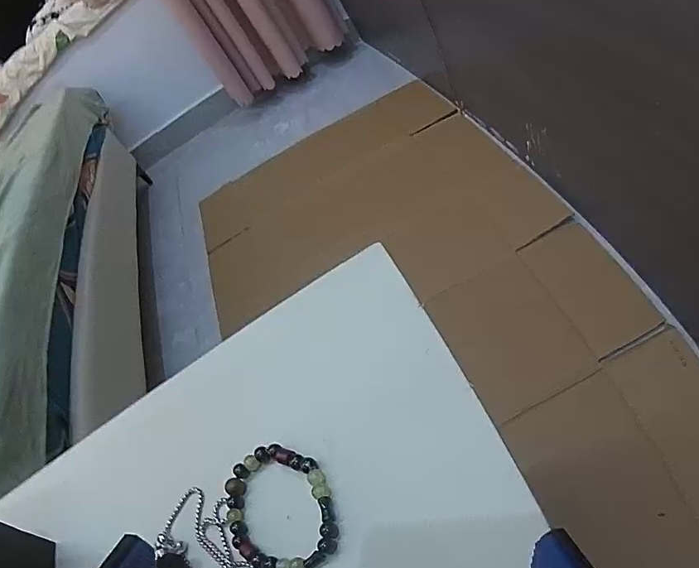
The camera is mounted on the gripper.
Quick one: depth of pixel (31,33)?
~136.2 cm.

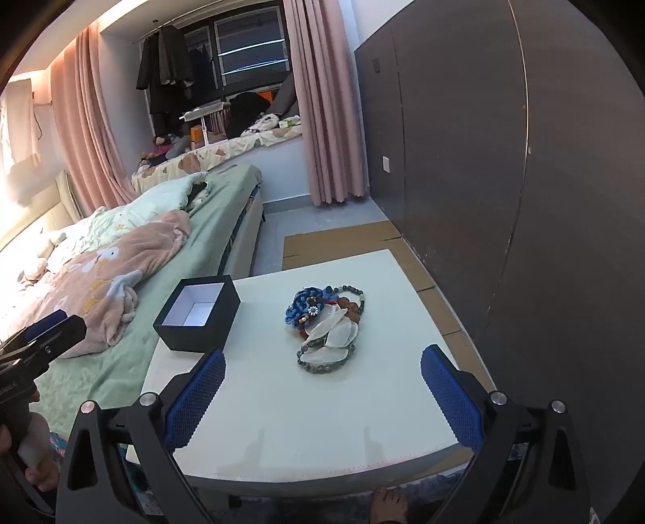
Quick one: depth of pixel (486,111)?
~43.7 cm.

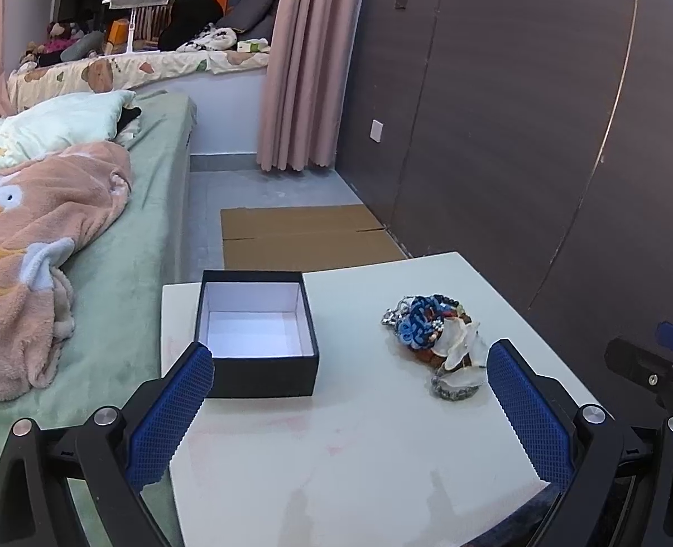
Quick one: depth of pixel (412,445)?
~27.8 cm.

